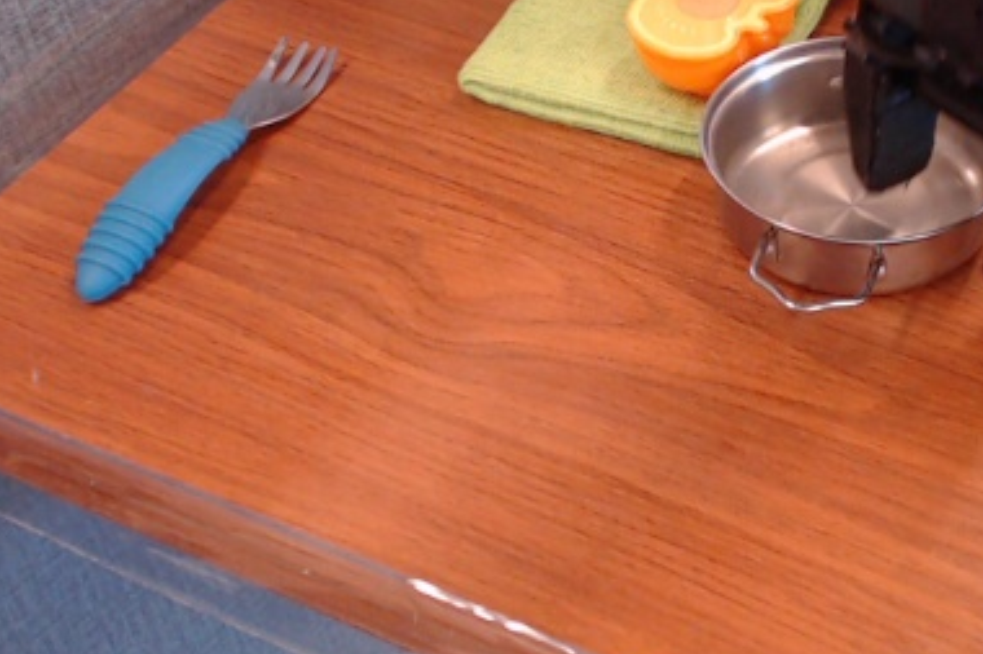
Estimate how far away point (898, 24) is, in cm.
45.4
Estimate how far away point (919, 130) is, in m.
0.482
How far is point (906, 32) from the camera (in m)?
0.459
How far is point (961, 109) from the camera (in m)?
0.442
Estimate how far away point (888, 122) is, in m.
0.471
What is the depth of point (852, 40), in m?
0.455
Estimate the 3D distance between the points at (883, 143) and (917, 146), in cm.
1.6
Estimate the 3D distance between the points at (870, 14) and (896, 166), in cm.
5.2
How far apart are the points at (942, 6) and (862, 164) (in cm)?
7.2
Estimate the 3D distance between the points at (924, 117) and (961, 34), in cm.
6.4
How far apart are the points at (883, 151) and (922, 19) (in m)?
0.057
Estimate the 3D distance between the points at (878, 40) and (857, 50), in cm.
0.7
